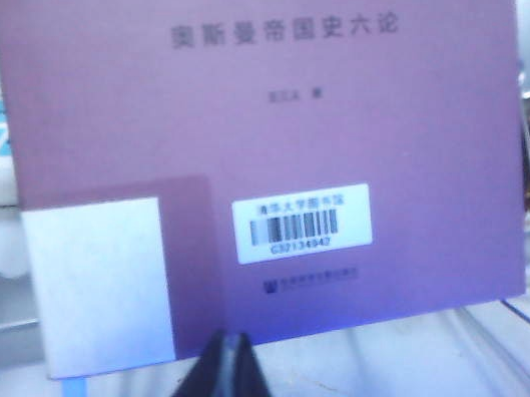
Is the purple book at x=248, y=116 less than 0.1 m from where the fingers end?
Yes

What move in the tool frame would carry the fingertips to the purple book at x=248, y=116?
Right by 0.001 m, up by 0.028 m, forward by 0.052 m

